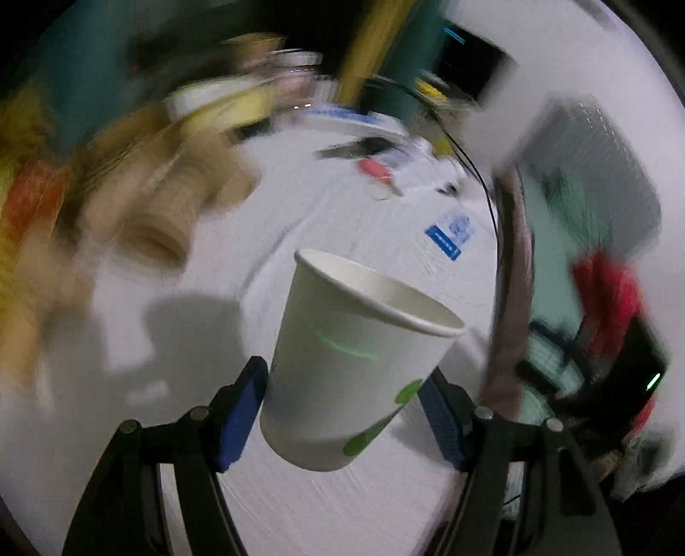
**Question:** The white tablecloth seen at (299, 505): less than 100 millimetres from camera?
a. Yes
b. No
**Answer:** b

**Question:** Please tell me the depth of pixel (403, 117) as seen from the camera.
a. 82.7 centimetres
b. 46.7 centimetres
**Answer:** a

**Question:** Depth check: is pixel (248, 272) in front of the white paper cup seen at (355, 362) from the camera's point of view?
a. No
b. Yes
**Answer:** a

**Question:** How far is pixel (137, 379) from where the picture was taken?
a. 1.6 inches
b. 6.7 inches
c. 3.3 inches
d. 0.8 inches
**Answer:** b

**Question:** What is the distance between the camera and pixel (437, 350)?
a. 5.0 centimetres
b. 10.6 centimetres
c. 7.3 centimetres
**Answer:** c

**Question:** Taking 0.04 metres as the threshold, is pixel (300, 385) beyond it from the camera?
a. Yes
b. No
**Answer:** a

